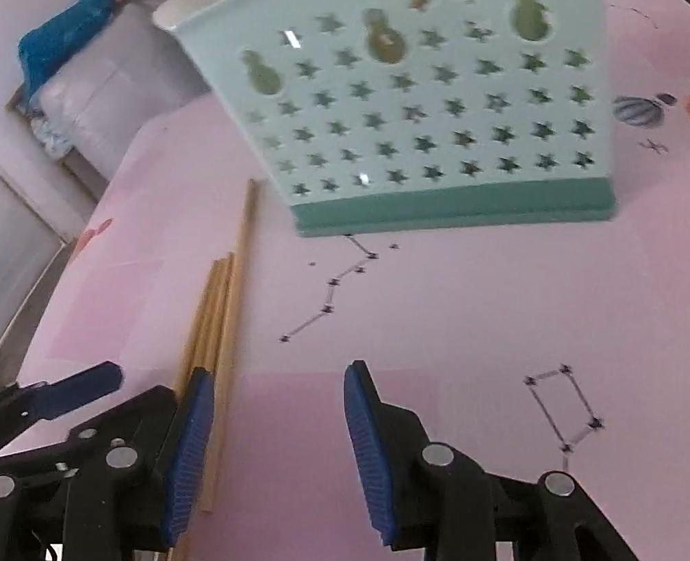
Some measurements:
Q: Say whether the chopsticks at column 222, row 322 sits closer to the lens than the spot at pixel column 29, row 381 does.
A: Yes
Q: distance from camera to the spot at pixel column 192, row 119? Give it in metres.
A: 0.48 m from the camera.
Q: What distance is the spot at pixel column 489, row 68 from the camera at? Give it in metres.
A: The spot at pixel column 489, row 68 sits about 0.14 m away.
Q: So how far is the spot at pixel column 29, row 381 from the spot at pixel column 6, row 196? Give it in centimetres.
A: I get 165 cm.
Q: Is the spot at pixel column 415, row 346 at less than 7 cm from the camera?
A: No
